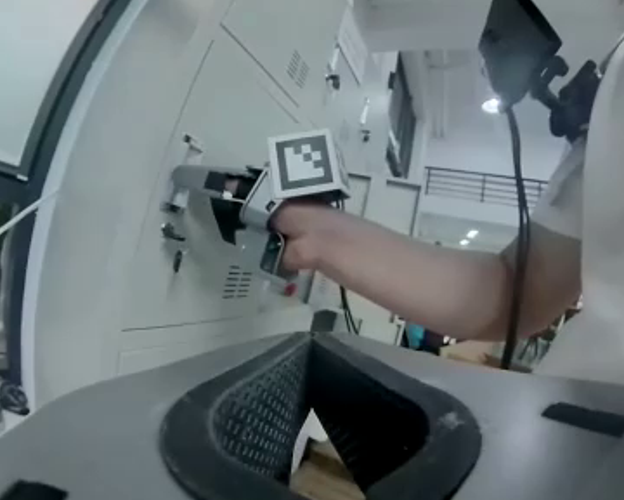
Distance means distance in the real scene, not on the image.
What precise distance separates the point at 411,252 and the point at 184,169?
0.27 m

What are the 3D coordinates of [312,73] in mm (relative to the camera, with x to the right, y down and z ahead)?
(4, -405, 521)

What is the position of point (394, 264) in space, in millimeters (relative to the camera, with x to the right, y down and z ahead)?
(79, 15, 248)

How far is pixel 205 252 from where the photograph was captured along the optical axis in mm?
395

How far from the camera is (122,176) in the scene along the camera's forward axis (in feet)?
0.83

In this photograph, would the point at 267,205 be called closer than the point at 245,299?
Yes

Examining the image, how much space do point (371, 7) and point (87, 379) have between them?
2376mm

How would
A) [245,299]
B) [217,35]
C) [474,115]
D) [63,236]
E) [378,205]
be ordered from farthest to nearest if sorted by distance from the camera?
[474,115] > [378,205] > [245,299] > [217,35] > [63,236]

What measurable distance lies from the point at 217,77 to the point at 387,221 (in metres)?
0.58

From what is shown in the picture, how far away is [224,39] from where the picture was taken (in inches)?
11.95

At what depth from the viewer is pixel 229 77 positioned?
13.25 inches

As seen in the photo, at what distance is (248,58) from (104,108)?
0.830ft

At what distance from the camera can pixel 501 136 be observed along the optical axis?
506.8cm

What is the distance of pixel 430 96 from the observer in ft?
15.65

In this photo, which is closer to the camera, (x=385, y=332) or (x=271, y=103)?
(x=271, y=103)

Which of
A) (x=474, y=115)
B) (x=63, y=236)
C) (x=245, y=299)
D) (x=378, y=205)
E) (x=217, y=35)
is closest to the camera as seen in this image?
(x=63, y=236)

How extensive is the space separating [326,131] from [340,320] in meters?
0.93

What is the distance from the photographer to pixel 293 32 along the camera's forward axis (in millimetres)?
424

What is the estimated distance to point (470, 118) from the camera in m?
5.18

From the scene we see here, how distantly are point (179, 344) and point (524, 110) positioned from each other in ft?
22.15

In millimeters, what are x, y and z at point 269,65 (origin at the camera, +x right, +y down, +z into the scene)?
(-77, -334, 399)

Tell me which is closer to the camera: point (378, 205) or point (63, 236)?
point (63, 236)

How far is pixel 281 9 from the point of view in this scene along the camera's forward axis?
14.75 inches
